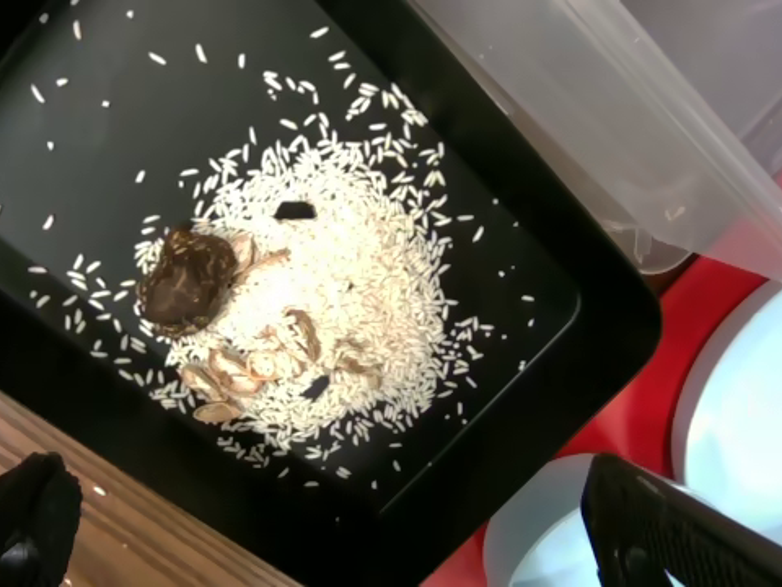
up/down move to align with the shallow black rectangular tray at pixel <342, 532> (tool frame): down: 5.8 in
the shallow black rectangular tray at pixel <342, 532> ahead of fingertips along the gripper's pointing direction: 4.4 in
